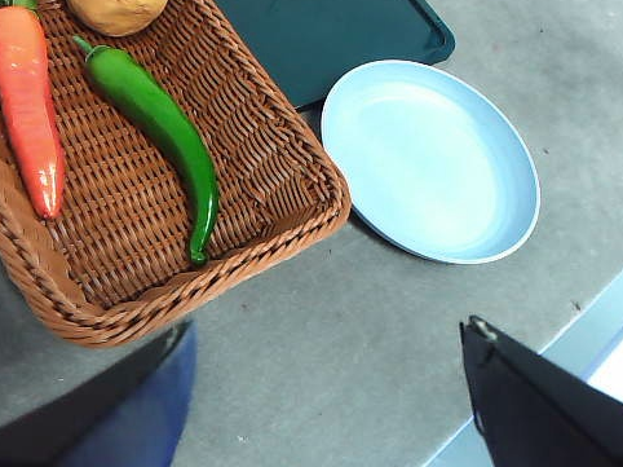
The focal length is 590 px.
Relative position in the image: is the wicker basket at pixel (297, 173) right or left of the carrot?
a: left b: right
b
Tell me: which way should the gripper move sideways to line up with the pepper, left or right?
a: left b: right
a
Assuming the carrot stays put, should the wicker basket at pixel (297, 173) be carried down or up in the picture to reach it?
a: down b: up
b
